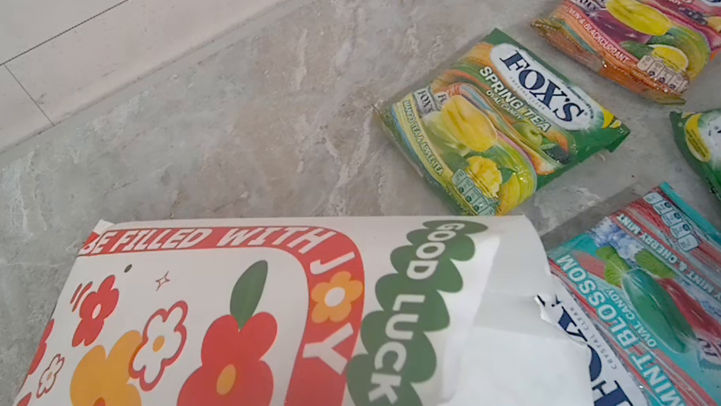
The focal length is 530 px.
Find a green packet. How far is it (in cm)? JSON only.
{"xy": [498, 126], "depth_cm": 40.8}
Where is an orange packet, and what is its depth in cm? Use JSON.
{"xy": [651, 13], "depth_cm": 43.4}
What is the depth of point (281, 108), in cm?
50.1
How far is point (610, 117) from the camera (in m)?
0.408
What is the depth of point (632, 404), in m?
0.292
